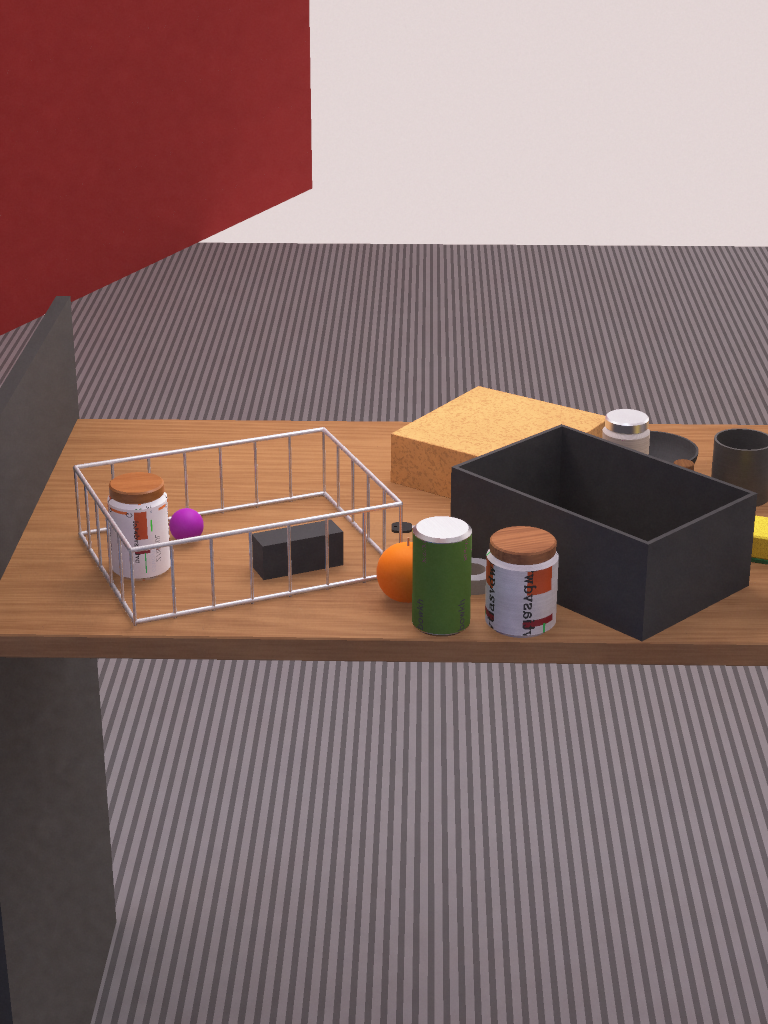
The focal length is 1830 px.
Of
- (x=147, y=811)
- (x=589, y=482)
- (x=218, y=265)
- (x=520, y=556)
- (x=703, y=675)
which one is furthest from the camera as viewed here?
(x=218, y=265)

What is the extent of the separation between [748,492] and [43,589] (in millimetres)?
834

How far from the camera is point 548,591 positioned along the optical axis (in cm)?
203.6

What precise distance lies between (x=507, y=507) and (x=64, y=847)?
2.920 feet

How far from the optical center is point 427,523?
2.042 metres

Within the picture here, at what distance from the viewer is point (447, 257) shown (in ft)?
21.483

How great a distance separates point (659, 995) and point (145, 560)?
1.227 meters

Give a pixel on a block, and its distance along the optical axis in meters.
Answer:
[301,549], 2.191 meters

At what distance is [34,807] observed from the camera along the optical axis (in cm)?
239.1

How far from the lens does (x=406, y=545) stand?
2116 millimetres

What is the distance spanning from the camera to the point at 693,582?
2.085 meters

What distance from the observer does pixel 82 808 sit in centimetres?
273.1

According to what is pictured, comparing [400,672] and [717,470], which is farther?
[400,672]

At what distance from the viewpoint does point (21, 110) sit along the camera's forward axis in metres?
5.653

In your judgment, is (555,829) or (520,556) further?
(555,829)

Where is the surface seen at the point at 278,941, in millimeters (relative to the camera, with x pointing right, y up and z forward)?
(-173, -703, 3000)

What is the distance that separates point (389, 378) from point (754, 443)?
3.055m

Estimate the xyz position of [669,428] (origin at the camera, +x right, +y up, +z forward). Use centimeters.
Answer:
(41.0, 12.0, 262.9)
